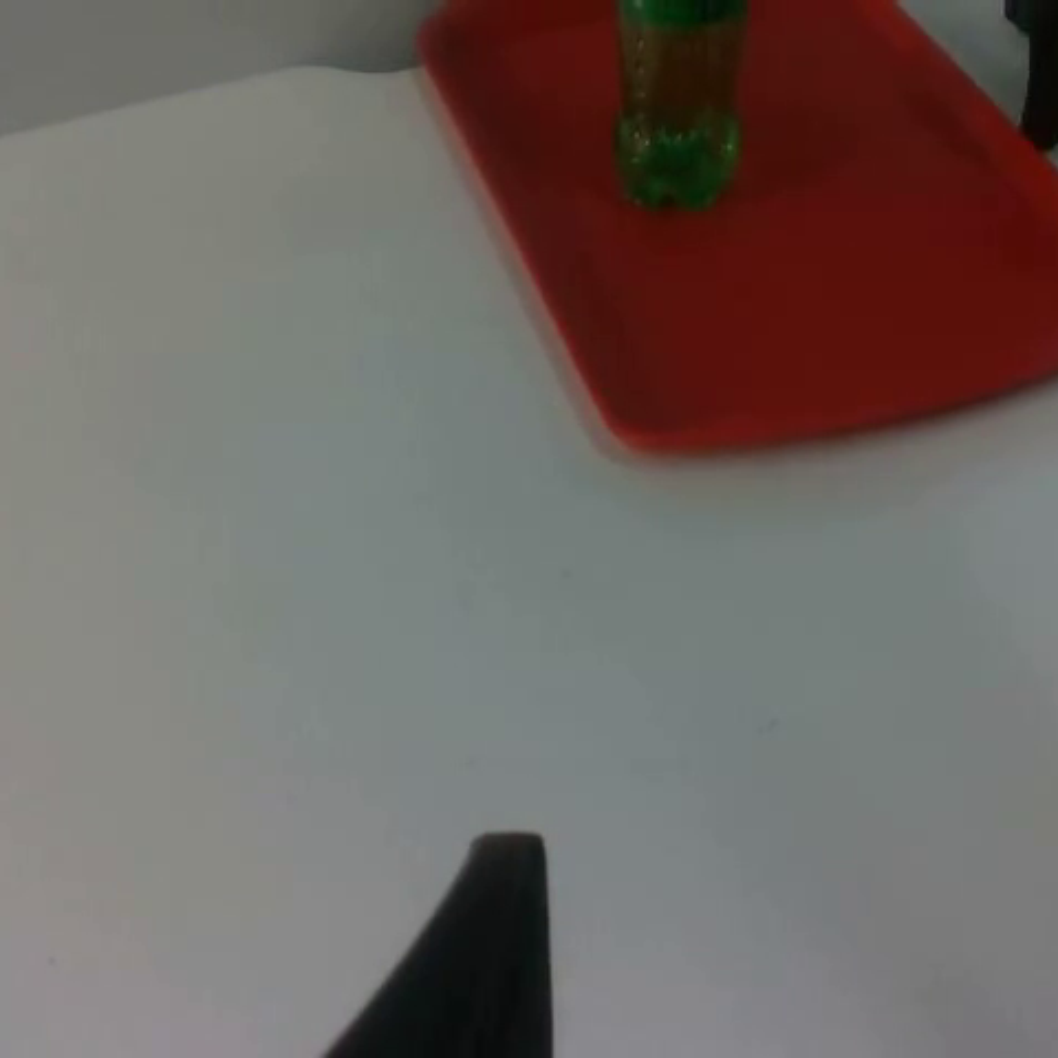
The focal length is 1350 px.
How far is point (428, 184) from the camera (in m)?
0.662
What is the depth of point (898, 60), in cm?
72.5
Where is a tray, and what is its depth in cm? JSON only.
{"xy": [895, 263], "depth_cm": 61.6}
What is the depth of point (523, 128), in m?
0.685
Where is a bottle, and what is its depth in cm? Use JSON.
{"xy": [679, 45], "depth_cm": 57.5}
